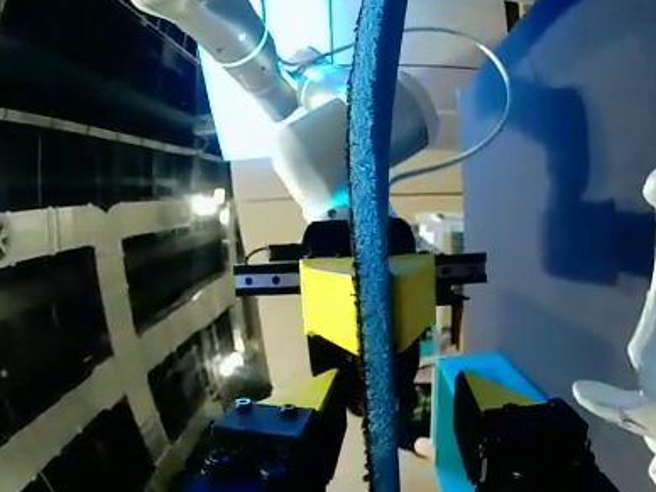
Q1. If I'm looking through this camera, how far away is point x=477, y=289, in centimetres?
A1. 82.9 cm

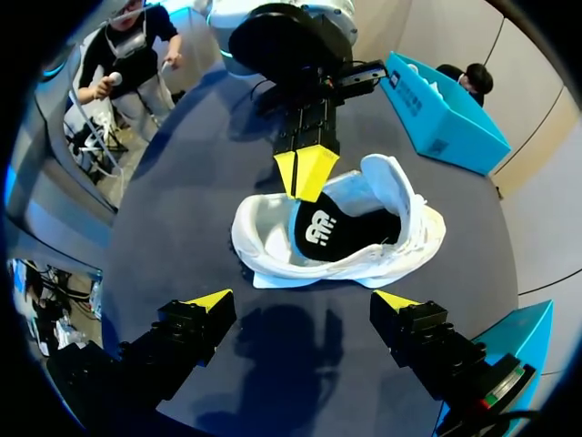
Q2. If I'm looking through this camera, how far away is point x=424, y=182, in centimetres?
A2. 32.6 cm

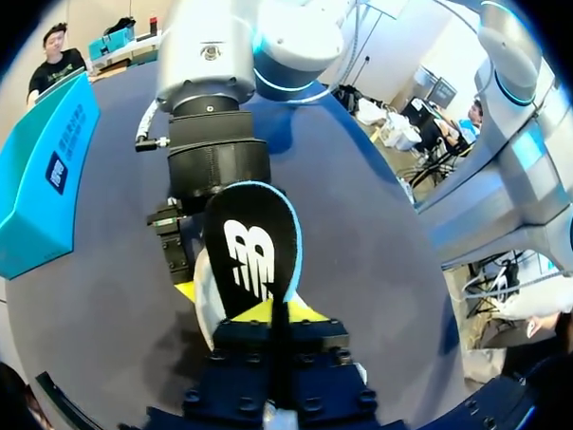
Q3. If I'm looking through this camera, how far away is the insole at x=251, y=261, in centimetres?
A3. 11.4 cm

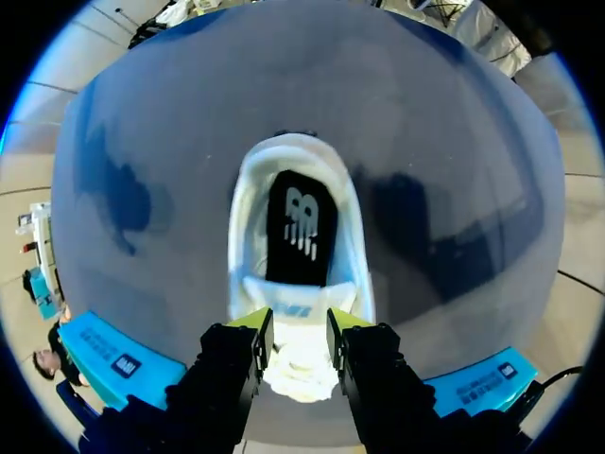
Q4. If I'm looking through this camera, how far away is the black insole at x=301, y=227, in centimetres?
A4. 16.5 cm

